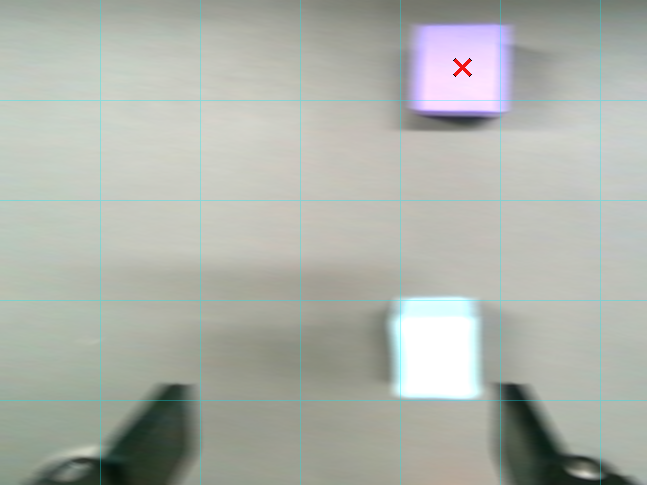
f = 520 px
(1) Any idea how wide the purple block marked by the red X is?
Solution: ~6.3 centimetres.
